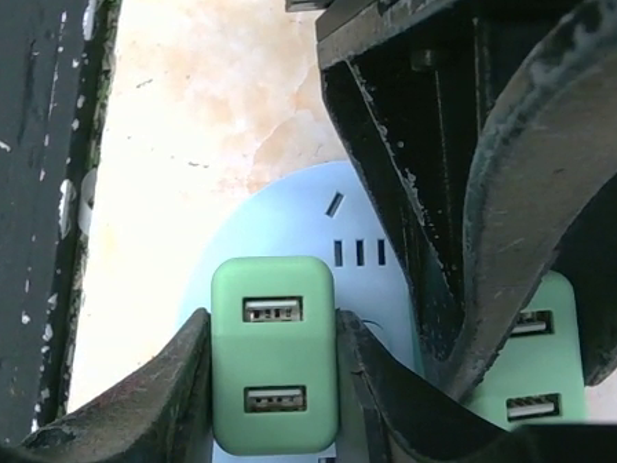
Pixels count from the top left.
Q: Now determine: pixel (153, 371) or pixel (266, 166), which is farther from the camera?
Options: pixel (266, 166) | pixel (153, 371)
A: pixel (266, 166)
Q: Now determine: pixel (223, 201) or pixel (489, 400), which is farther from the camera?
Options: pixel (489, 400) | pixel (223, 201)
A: pixel (223, 201)
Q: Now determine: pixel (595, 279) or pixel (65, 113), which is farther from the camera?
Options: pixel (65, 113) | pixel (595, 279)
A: pixel (65, 113)
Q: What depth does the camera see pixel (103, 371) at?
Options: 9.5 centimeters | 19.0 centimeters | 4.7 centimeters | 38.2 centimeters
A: 19.0 centimeters
